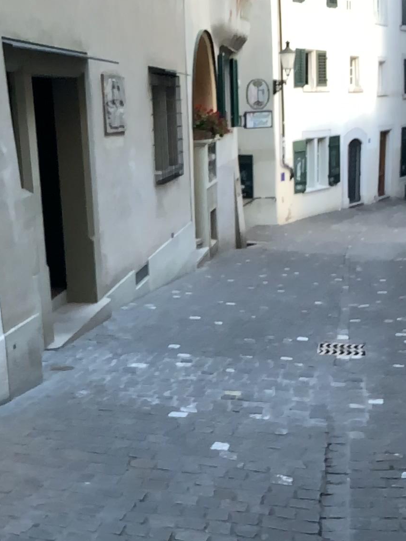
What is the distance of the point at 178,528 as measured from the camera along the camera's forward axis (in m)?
2.78

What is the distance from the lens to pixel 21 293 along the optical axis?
186 inches

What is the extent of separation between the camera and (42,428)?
380 centimetres

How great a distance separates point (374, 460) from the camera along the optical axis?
11.5 feet

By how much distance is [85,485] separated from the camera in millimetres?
3110

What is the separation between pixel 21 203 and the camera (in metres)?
4.86

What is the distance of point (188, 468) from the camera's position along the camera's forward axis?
133 inches

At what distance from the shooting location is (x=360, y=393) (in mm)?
4618
